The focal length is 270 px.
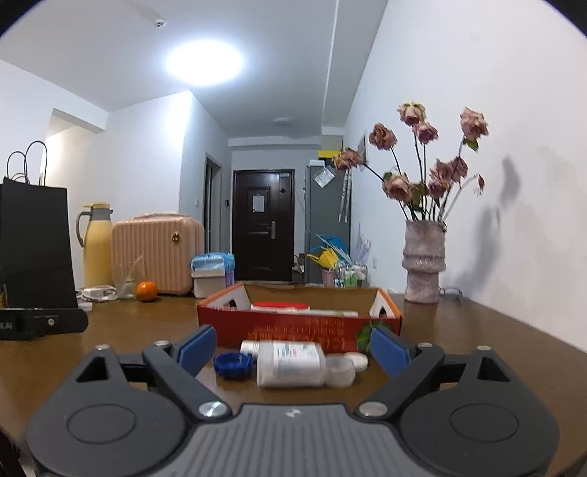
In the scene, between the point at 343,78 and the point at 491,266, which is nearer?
the point at 491,266

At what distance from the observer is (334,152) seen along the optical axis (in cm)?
338.1

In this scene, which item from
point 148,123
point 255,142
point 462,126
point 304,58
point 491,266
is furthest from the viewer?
point 255,142

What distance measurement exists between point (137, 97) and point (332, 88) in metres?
2.455

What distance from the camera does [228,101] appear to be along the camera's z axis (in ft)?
10.314

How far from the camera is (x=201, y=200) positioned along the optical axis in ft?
11.818

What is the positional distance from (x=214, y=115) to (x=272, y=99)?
39.79 inches

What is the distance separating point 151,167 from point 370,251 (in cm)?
262.7

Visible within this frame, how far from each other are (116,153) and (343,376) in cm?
377.2

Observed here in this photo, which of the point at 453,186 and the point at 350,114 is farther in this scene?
the point at 350,114

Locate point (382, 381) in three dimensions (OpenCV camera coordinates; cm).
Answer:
(11.6, 15.6, 32.9)

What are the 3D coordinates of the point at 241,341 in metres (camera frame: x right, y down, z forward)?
(-0.086, 0.124, 0.425)

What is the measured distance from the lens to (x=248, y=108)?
11.184 ft

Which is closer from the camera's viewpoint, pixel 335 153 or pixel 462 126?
pixel 462 126

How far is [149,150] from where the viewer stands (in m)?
2.774

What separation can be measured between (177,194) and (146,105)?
140.7cm

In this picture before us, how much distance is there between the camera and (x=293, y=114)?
366.9cm

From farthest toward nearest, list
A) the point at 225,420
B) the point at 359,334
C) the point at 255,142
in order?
1. the point at 255,142
2. the point at 359,334
3. the point at 225,420

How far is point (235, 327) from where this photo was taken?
42.3 centimetres

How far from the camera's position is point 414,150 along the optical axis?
124.2 cm

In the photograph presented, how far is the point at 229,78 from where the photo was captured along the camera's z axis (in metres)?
2.553

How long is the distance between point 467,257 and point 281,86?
3029 mm

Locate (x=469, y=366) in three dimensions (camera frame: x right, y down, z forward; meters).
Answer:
(0.055, 0.032, 0.069)
